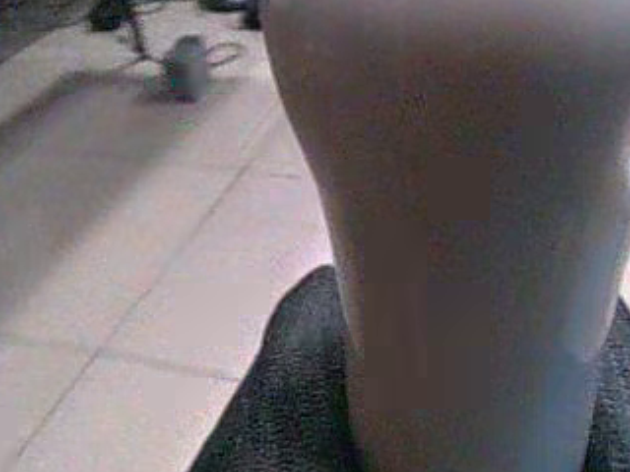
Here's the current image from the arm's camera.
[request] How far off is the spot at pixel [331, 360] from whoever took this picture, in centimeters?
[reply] ~6.9 centimeters
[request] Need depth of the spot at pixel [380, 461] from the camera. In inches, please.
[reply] ~2.5 inches
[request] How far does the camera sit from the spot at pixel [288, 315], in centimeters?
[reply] ~7.7 centimeters
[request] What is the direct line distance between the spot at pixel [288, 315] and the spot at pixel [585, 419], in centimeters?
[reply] ~3.0 centimeters
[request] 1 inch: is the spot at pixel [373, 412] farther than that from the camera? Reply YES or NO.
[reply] YES
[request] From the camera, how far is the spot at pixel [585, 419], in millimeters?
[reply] ~61 millimeters
